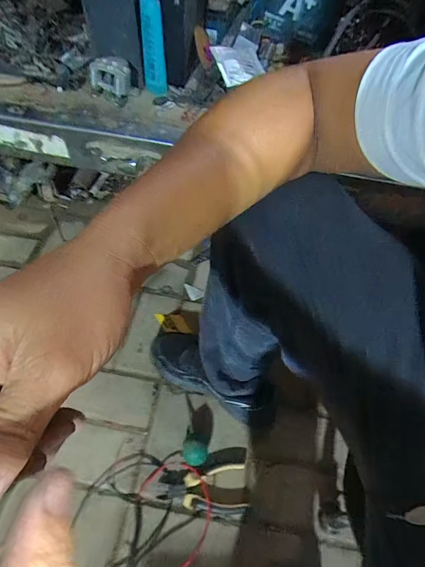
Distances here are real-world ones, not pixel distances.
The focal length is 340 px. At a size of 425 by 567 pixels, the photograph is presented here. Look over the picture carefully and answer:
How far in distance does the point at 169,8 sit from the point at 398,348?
2.369 feet

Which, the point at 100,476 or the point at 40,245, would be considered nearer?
the point at 100,476

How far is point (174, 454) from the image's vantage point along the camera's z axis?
2.067 feet

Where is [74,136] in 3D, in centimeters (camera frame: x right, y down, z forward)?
(-27.0, -28.7, 65.9)

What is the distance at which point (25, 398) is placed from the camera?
13.2 centimetres

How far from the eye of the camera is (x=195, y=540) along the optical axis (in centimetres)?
56.4

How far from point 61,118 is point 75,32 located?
0.275 meters

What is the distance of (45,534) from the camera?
11.6 centimetres

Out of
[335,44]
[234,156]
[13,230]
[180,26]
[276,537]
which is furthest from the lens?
[13,230]

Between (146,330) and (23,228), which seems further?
(23,228)

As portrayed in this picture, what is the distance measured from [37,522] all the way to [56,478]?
0.044 feet

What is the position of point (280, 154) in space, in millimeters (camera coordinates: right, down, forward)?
(49, -93, 242)

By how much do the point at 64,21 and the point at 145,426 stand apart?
0.891 m

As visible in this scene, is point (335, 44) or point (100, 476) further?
point (335, 44)

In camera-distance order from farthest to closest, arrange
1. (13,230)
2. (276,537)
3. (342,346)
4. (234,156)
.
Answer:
(13,230) → (276,537) → (342,346) → (234,156)

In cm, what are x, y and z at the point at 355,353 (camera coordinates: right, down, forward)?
(13.3, 6.4, 31.8)

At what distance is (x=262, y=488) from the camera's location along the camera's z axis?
61.3cm

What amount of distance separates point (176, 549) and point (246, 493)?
0.448 ft

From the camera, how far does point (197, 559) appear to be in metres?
0.547

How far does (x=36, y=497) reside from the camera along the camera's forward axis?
0.397 ft

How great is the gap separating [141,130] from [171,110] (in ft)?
0.288

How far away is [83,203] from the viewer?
942mm

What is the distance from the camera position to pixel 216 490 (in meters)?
0.602
